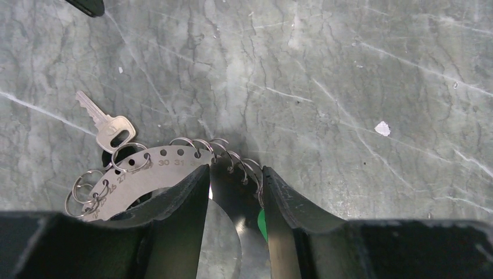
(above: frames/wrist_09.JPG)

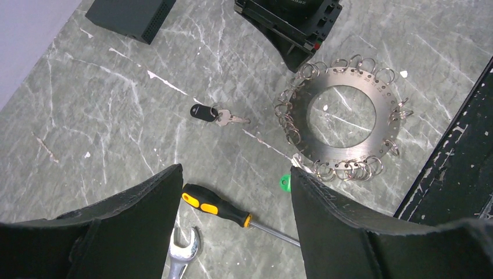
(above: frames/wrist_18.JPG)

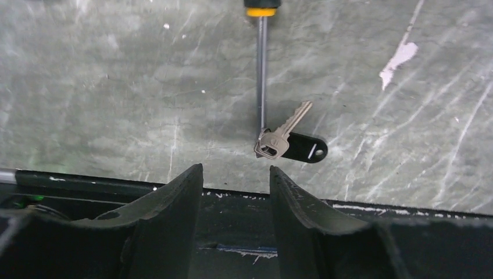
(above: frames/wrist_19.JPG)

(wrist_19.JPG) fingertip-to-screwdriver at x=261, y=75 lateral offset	0.6 inches to the right
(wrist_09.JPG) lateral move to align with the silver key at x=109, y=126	3.5 inches to the left
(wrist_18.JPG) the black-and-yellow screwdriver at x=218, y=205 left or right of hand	left
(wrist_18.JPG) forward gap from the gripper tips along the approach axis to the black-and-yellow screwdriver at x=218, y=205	2.3 inches
